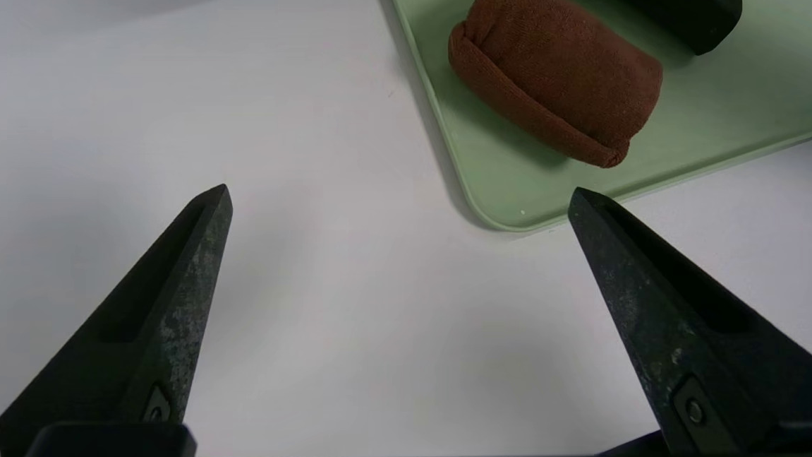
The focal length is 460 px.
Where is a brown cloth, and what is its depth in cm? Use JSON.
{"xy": [557, 73], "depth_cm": 24.8}
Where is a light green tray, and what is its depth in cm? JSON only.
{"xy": [736, 109], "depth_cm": 31.0}
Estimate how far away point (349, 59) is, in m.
0.311
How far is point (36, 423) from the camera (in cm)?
6.1
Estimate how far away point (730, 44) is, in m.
0.318
